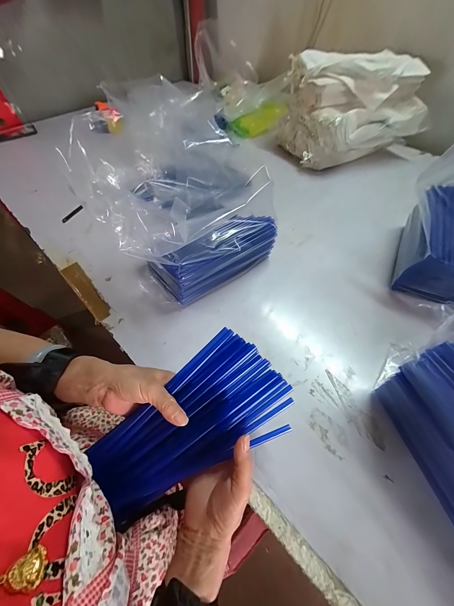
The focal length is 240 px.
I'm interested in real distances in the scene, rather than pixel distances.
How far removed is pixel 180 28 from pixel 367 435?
2.021m

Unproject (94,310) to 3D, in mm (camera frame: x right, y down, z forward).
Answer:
(-281, 16, 497)

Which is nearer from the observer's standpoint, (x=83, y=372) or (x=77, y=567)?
(x=77, y=567)

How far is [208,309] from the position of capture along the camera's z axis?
489 millimetres

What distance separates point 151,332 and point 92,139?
3.421 feet

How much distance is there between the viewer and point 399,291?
1.667ft

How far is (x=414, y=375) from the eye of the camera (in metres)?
0.297

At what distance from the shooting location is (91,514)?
0.198m

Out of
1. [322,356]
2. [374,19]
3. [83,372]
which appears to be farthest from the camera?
[374,19]

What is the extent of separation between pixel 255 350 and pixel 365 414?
0.221 meters

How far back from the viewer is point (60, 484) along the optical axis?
18.9 centimetres

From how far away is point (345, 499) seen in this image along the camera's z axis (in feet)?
1.042

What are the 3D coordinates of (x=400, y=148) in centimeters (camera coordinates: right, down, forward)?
(63.1, -56.3, 85.8)

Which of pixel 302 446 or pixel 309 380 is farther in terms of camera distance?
pixel 309 380

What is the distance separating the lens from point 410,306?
19.27 inches

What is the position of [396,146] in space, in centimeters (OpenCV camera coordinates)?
(61.5, -56.8, 85.7)

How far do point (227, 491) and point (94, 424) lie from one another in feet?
0.779

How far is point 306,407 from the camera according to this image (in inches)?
15.10

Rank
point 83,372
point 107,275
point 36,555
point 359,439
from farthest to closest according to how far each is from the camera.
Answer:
point 107,275 > point 359,439 > point 83,372 > point 36,555

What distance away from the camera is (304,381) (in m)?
0.406

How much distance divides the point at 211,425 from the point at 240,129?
43.20 inches

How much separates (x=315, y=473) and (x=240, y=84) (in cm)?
126.3

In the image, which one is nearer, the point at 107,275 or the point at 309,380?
the point at 309,380
